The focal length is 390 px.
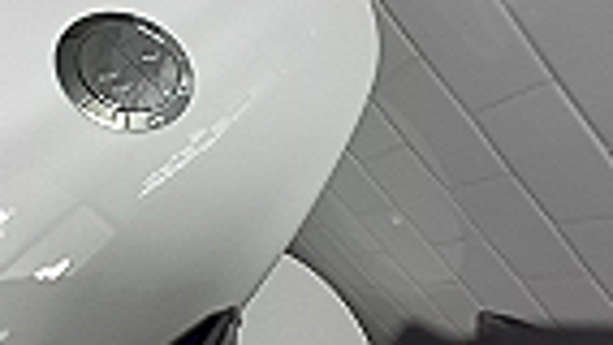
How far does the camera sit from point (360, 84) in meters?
0.290

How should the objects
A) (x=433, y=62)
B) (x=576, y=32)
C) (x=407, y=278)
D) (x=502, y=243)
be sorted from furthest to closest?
1. (x=407, y=278)
2. (x=502, y=243)
3. (x=433, y=62)
4. (x=576, y=32)

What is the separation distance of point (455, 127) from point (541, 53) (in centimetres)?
10.3

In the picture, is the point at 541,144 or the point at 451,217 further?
the point at 451,217

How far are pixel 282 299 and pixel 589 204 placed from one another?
384 mm

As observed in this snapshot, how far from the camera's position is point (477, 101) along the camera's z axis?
38.9 centimetres

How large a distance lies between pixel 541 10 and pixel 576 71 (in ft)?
0.192

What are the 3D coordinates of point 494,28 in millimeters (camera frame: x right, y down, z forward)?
(162, -125, 345)

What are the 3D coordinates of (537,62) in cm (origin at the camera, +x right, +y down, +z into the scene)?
(19.7, -9.4, 34.4)

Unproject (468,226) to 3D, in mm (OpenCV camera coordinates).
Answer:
(195, 65, 482)

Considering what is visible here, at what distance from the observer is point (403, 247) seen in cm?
56.1

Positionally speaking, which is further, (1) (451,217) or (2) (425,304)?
(2) (425,304)

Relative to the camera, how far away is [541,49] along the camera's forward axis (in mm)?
337

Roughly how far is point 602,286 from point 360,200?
281mm

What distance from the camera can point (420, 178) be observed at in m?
0.476

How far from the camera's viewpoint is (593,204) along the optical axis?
0.389 meters

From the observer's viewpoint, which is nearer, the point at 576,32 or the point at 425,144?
the point at 576,32

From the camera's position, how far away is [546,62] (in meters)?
0.341

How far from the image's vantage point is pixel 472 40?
360 millimetres

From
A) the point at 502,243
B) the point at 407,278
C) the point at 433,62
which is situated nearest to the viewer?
the point at 433,62

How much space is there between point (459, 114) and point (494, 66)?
0.058 meters

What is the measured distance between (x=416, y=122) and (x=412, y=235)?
0.576ft

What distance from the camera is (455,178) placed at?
17.79 inches
